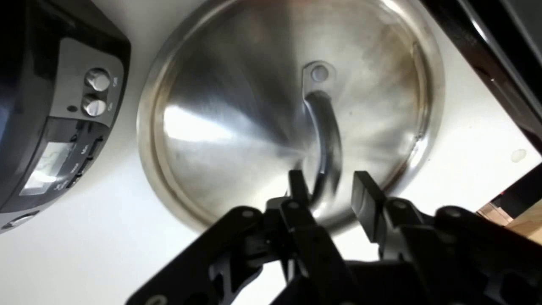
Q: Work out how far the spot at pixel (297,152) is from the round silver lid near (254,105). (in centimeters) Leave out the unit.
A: 4.3
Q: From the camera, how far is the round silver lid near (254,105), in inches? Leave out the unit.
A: 7.3
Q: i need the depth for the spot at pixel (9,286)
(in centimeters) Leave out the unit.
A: 22.6
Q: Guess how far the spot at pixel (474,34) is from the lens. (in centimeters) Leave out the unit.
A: 17.7
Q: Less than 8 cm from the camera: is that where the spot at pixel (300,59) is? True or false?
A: false
